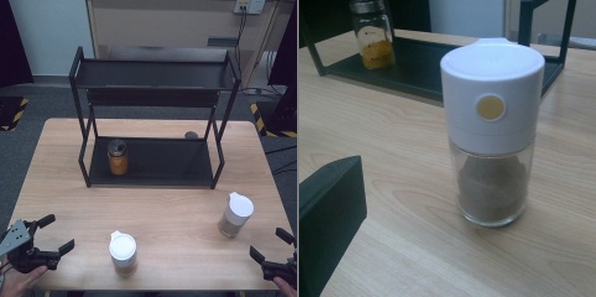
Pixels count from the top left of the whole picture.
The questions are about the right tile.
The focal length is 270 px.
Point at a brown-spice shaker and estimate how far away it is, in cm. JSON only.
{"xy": [492, 131], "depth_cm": 16.4}
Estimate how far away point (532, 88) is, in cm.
15.5
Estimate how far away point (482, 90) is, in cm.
14.9
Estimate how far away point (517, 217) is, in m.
0.232
